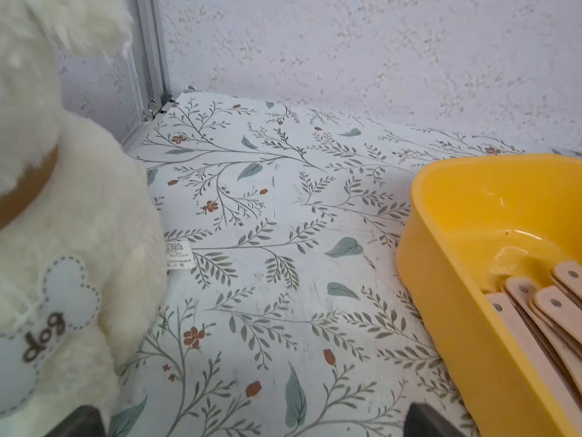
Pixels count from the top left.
Query: How far must the fingertips go to be at the yellow box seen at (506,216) (inches)? Tell me briefly.
Result: 10 inches from the fingertips.
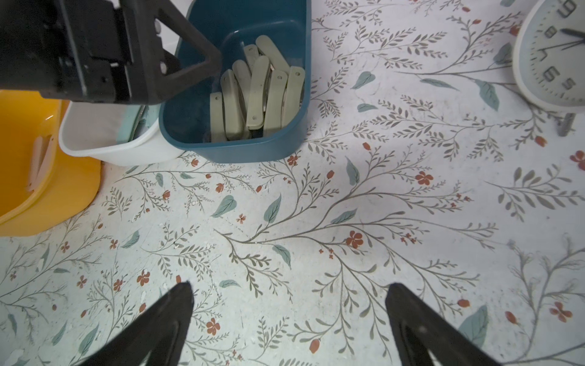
Query: How far must the fingertips go to be at the blue box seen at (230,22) (inches)? Tell me briefly.
Result: 15 inches from the fingertips.
